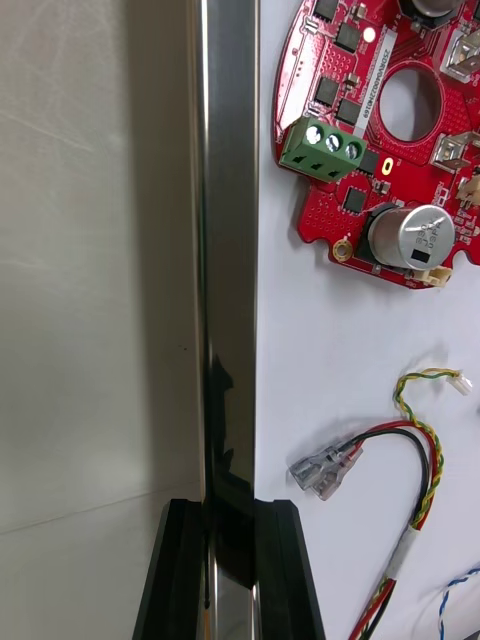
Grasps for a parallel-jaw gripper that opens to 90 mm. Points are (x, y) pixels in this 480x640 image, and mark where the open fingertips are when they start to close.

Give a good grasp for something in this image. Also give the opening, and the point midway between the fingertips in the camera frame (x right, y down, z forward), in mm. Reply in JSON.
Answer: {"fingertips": [[263, 116], [367, 175]], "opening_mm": 38, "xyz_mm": [24, -47, 109]}

